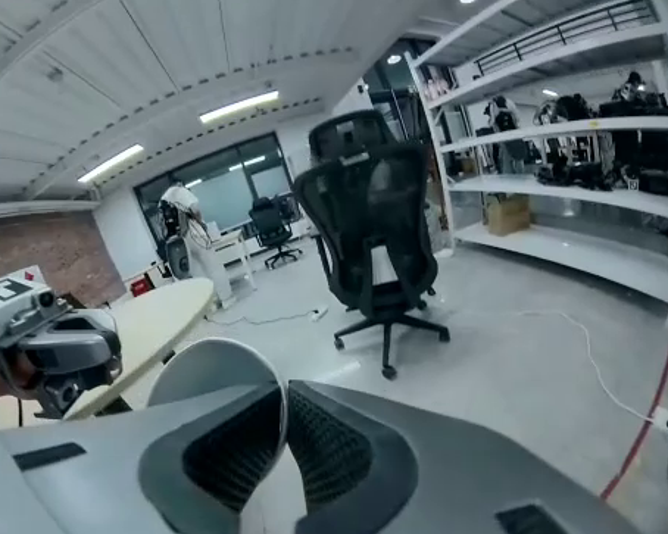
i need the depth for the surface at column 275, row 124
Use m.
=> 4.479 m from the camera.
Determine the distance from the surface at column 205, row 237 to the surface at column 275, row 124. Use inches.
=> About 149.6 in apart.
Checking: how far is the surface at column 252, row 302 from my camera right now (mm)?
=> About 2421 mm.
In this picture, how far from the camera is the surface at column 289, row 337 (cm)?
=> Close to 163.4 cm.
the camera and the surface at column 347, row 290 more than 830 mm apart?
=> Yep.
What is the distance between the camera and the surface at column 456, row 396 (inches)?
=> It's 35.6 in away.
